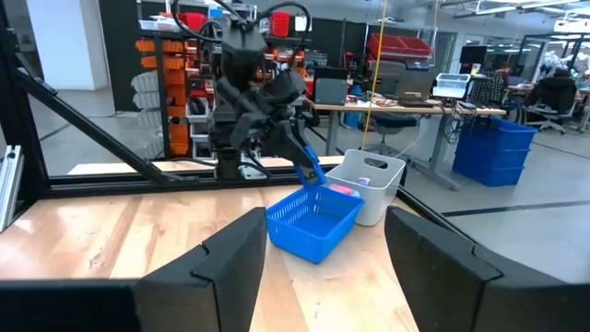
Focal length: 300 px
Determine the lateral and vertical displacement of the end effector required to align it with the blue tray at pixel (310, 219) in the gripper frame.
1.3cm right / 22.9cm down
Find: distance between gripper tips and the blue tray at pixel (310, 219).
about 44.6cm
